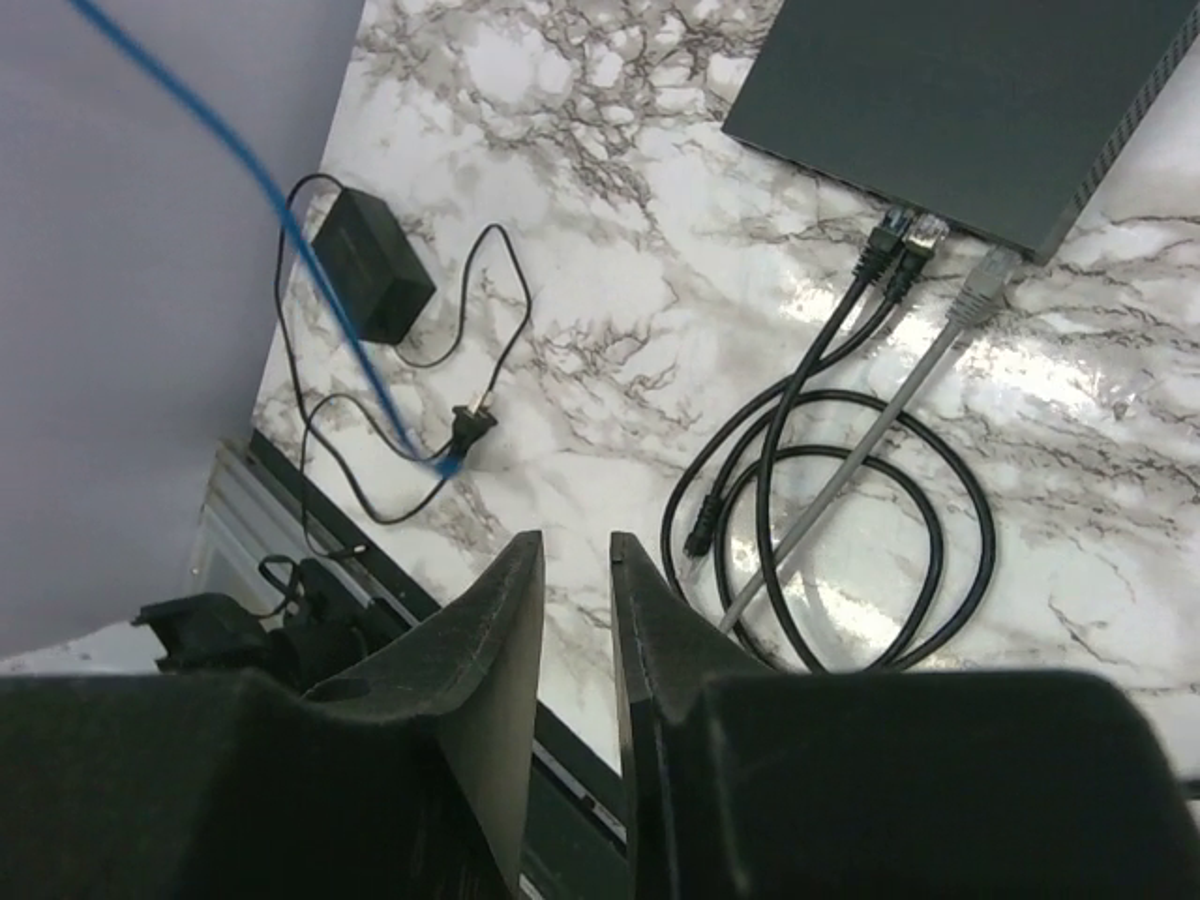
Operator: Is the black power adapter at x=381, y=282 small enough across to fit a 3 cm opening? (yes/no)
Robot: no
Operator: Give the true size of the black power adapter at x=381, y=282 along its longest axis. Report lengths in cm. Reply in plain English.
Robot: From one end to the other, the black power adapter at x=381, y=282 is roughly 11.1 cm.
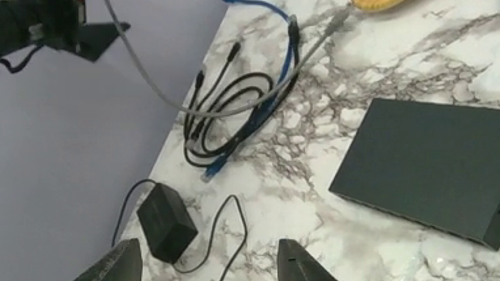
Operator: Is the power adapter small enough across to fit a 3 cm opening? (yes/no)
Robot: no
